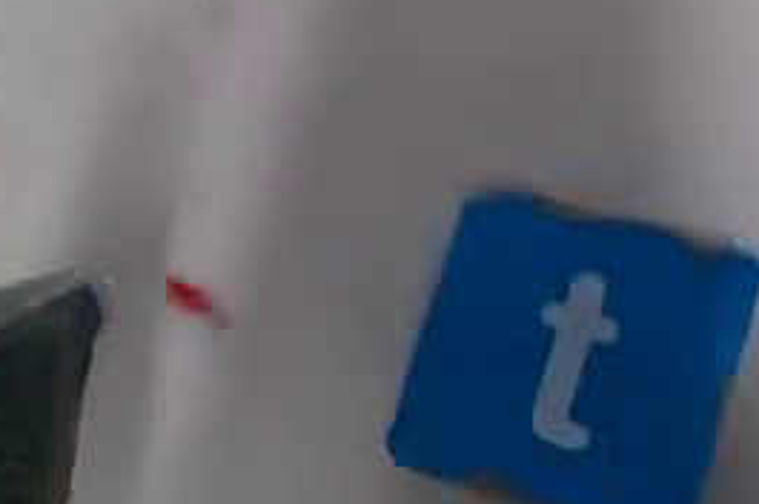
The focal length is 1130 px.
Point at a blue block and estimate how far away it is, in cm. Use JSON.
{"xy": [585, 336], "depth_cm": 11.4}
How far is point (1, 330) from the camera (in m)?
0.08
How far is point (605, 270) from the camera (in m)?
0.12
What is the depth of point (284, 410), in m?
0.13
